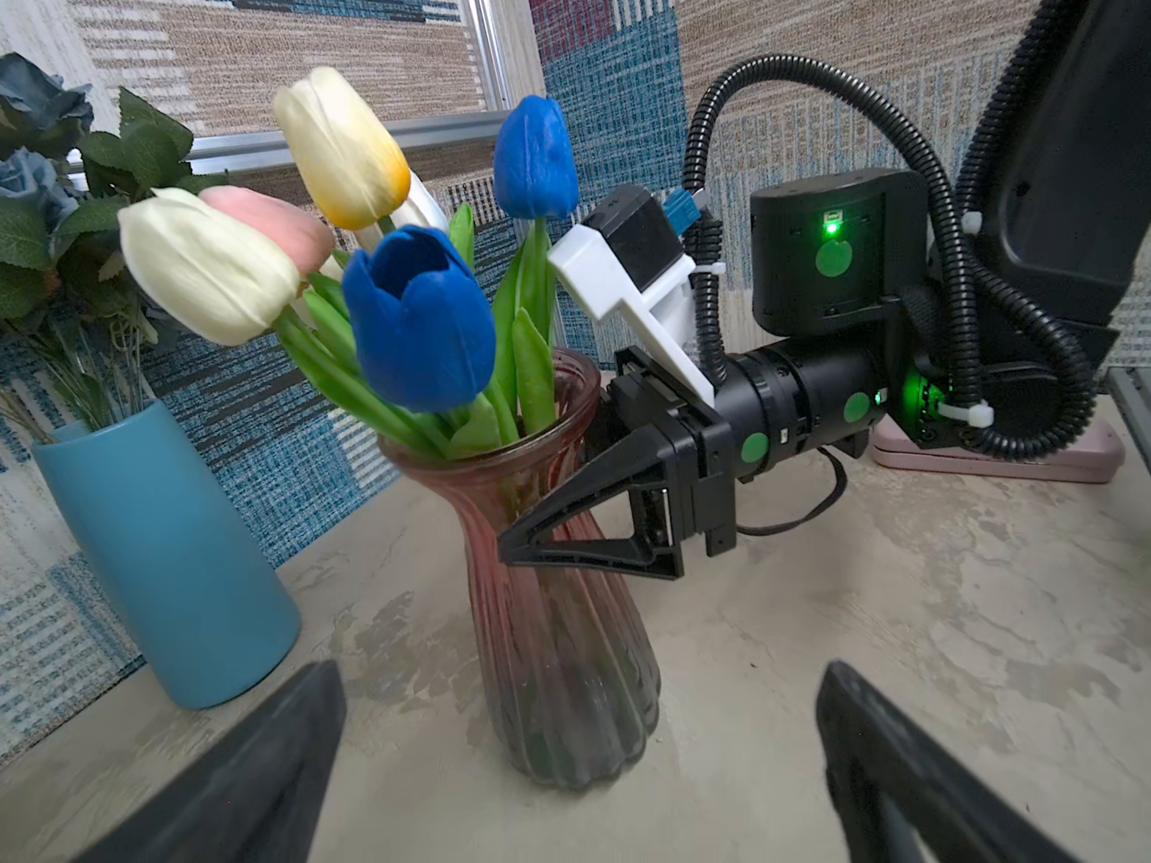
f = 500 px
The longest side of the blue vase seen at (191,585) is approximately 0.210 m.
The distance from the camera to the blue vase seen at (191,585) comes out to 0.357 m.
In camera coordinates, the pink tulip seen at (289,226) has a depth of 0.167 m.
